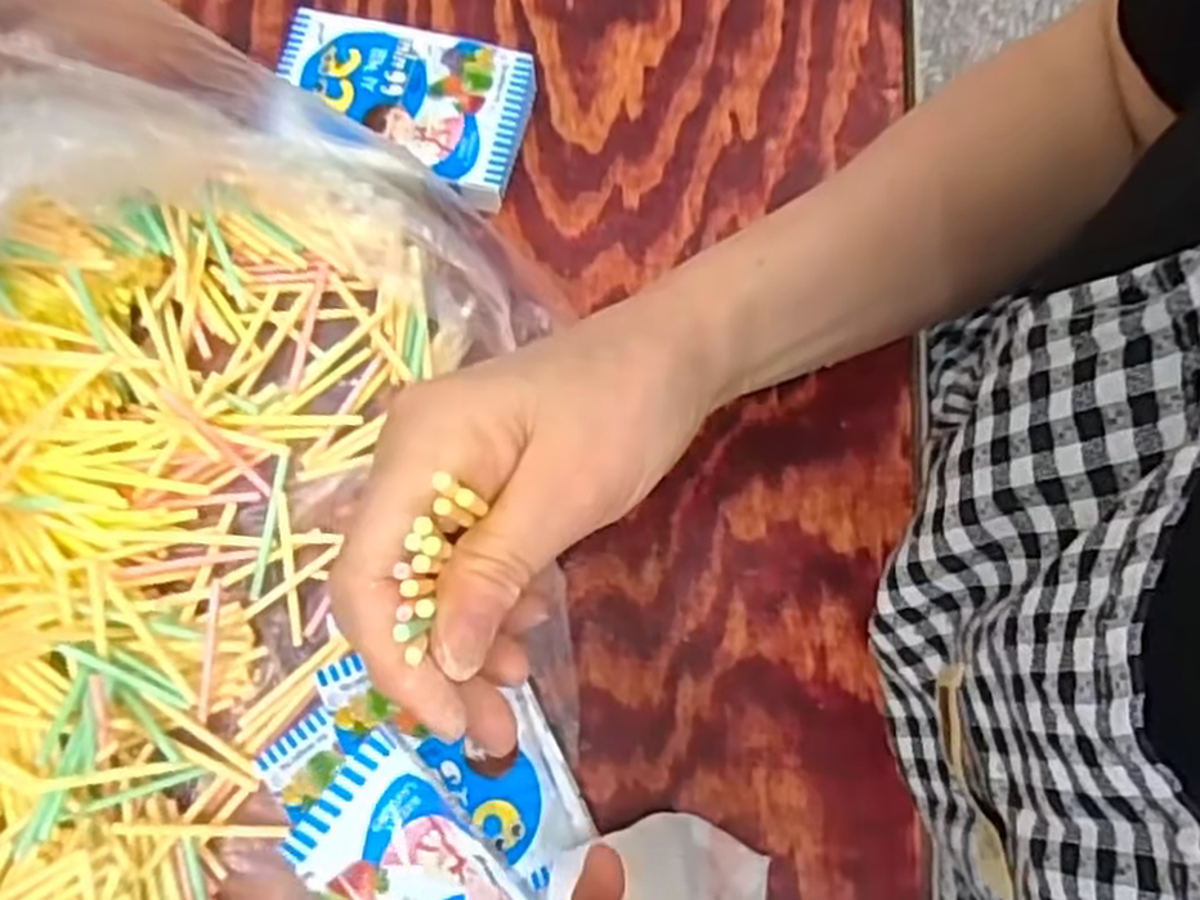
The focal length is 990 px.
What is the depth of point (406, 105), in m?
0.424
